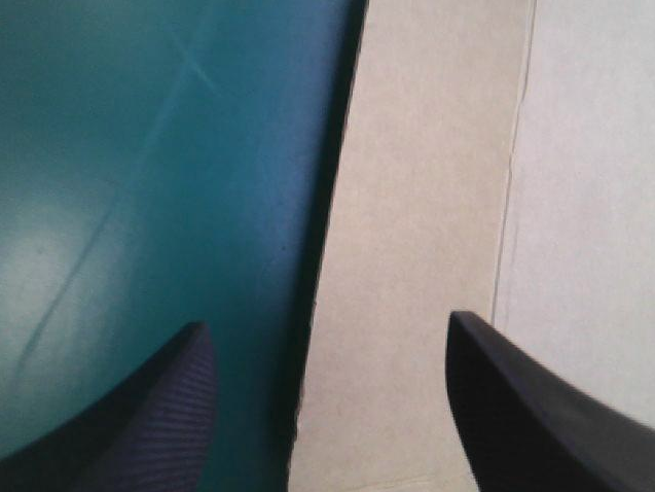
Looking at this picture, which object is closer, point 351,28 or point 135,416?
point 135,416

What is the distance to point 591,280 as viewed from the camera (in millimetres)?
253

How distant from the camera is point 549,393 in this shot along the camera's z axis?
0.083 meters

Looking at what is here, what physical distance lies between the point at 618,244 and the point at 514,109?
3.32 inches

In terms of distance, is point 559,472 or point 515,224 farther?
point 515,224

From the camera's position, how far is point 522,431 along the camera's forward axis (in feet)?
0.266

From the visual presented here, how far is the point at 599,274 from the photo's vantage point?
0.254 metres

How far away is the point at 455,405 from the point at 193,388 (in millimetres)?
57

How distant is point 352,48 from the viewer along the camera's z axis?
0.802 ft

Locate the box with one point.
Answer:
[410, 256]

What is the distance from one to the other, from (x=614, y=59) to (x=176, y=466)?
28.3 centimetres

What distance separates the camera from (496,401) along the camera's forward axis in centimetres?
9.2

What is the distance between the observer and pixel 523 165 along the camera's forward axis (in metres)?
0.254

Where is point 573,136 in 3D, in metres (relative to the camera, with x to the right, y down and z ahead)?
(0.125, -0.056, 0.259)

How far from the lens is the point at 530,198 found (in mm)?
253

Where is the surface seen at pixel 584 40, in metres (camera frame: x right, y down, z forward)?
(0.135, -0.108, 0.265)

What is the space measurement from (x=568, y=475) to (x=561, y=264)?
20.4 cm
